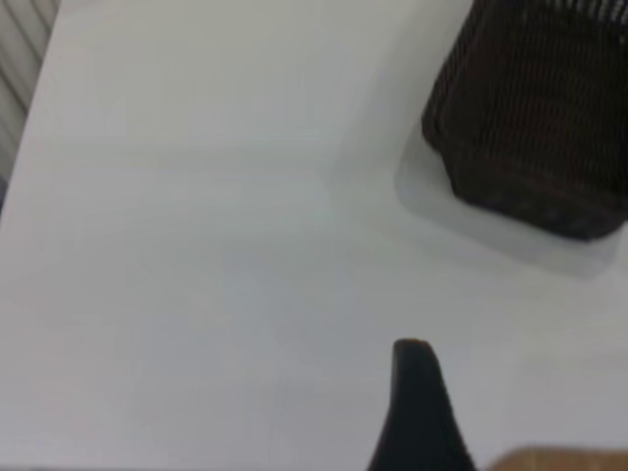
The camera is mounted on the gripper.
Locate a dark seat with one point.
I don't see any dark seat in this image.
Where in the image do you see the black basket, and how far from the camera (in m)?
(535, 108), 0.601 m
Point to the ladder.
This image doesn't seem to have a ladder in it.
